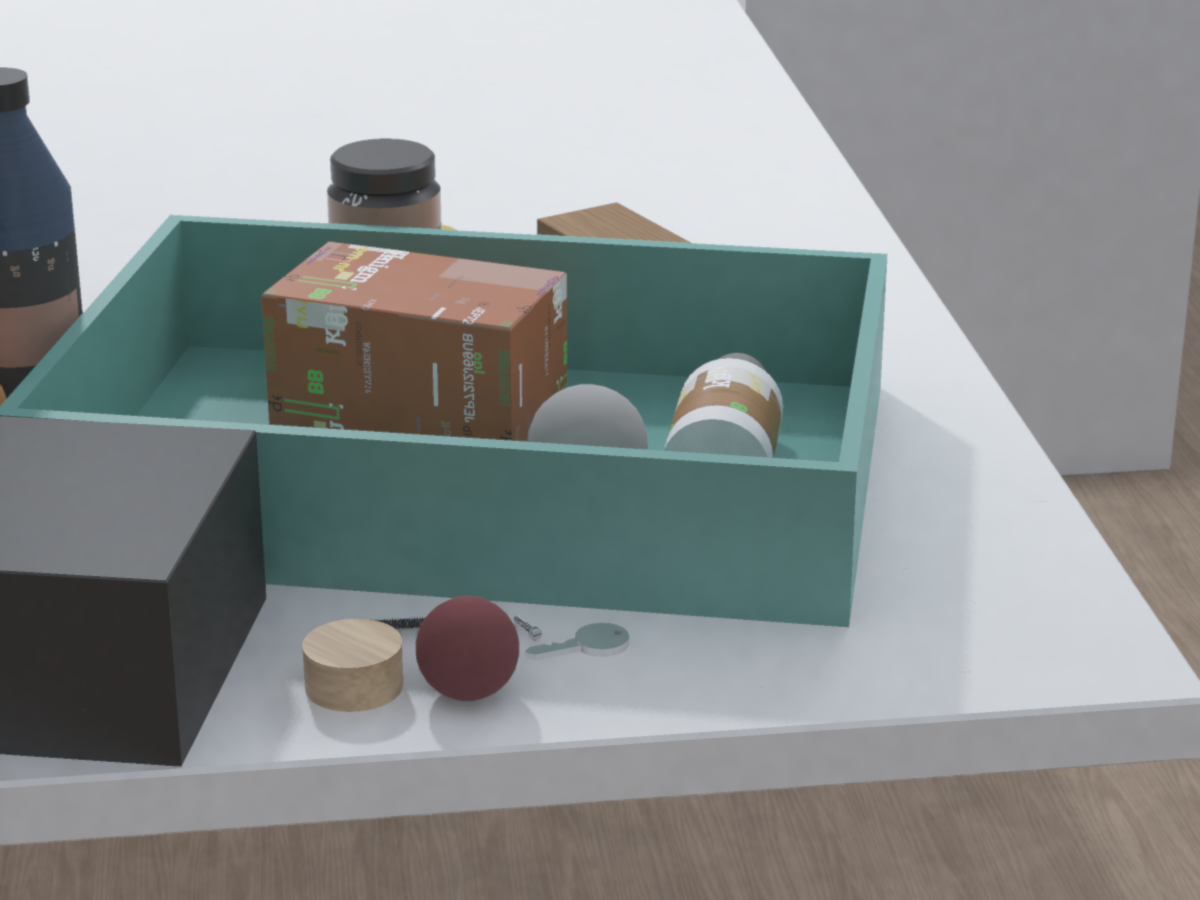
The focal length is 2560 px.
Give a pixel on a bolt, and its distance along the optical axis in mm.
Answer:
(531,630), 1098 mm

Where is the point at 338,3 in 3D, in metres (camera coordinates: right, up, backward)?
(-0.206, 0.352, -2.020)

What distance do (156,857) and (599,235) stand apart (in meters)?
0.95

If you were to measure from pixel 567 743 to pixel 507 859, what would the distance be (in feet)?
3.73

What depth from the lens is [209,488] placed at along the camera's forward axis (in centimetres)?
104.5

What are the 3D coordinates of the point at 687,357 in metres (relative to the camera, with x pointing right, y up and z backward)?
(0.046, 0.048, -1.344)

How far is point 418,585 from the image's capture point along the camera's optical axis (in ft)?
3.72

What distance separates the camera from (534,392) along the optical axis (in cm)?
126.6

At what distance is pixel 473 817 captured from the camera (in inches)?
86.48

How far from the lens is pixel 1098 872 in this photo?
2123mm

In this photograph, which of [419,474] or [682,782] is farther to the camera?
[419,474]

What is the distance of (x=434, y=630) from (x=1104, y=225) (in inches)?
69.83

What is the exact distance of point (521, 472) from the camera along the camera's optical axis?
1.10 meters

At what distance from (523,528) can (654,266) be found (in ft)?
0.83

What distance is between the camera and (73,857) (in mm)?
2142

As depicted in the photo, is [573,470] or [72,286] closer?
[573,470]

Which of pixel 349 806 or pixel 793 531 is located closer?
pixel 349 806

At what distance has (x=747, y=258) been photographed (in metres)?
1.32

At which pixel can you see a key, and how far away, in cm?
(586, 642), 109.2 cm
